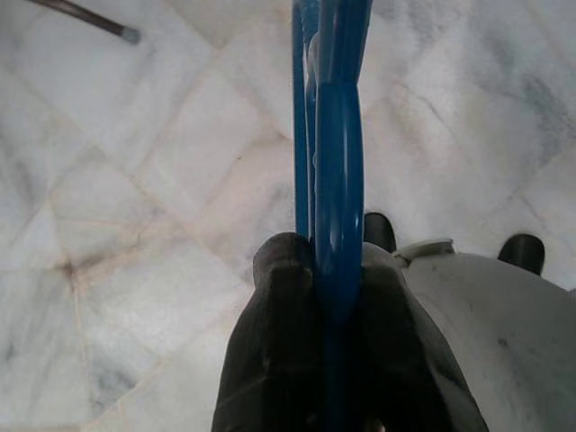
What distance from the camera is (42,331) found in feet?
2.397

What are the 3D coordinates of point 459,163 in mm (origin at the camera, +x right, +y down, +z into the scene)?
(289, -90, 626)

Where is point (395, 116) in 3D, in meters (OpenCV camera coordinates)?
(0.182, -0.172, 0.633)

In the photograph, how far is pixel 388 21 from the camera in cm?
62.6

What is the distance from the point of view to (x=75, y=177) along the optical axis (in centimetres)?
70.6

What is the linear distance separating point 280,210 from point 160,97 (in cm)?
30.4

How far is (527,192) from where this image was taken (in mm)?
616

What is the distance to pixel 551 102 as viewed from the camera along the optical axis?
1.992ft

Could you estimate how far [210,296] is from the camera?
2.248ft

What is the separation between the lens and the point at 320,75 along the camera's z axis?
0.070m

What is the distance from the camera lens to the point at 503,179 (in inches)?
24.39

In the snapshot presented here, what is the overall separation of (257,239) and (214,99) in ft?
0.873

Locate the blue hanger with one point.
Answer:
(338, 161)

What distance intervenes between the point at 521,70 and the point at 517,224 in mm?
258

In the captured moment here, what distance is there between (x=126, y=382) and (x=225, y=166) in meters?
0.464
